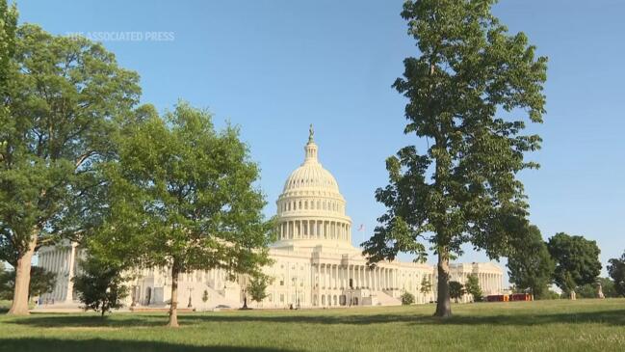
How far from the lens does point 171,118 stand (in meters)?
35.9

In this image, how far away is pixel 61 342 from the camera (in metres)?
20.5

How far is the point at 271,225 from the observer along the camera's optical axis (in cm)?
3525

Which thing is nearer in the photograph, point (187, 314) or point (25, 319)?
point (25, 319)

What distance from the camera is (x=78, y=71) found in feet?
148

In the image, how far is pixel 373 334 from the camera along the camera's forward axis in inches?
914

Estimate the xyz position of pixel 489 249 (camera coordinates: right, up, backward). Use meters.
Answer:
(11.68, -4.82, -35.12)

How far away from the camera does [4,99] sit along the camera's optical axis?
39.2 m

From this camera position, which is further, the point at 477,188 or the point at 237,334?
the point at 477,188

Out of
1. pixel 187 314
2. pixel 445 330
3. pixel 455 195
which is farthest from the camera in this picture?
pixel 187 314

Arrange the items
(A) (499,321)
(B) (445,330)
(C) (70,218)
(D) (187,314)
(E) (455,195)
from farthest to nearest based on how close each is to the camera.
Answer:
(D) (187,314)
(C) (70,218)
(E) (455,195)
(A) (499,321)
(B) (445,330)

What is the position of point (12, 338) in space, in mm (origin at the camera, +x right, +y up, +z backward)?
(-12648, -6810, -22438)

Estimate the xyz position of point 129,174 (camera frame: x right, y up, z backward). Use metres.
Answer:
(-11.67, 0.12, -34.00)

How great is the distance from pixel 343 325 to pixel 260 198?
10161 millimetres

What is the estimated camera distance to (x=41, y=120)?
44094 millimetres

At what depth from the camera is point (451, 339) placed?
1945 centimetres

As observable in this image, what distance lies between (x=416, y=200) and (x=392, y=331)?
12.2 metres

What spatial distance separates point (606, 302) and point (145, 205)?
4457 cm

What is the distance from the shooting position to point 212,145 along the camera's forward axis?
1356 inches

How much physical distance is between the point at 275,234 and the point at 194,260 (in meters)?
6.36

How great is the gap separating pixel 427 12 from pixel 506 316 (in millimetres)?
20798

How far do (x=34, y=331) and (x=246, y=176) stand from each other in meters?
14.4
